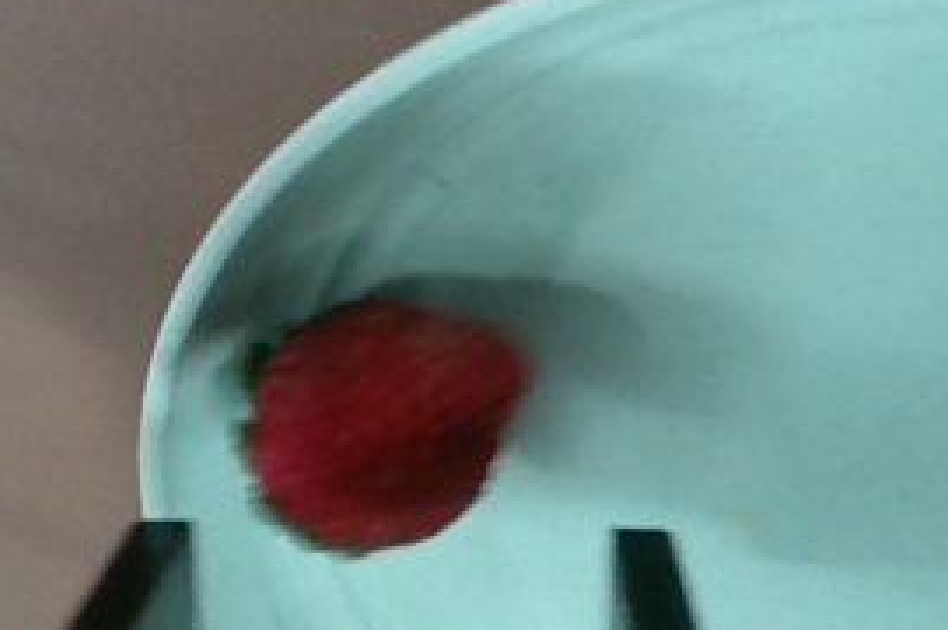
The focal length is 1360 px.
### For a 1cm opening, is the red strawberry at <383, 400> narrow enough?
nope

